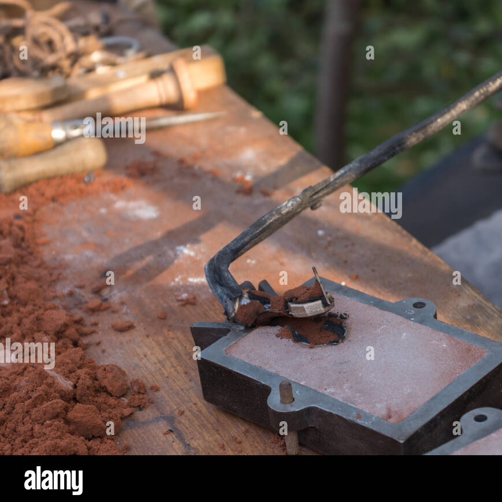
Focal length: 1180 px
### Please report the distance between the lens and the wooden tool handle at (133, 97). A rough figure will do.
102 cm.

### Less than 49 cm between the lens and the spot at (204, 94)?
No.

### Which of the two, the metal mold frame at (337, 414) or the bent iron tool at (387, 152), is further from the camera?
The bent iron tool.

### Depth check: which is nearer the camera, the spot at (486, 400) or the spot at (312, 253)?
The spot at (486, 400).

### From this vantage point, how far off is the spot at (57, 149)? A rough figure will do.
95 cm.

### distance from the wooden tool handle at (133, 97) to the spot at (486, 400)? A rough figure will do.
47 cm.

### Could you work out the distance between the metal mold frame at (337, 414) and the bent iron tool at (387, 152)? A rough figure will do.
21 cm.

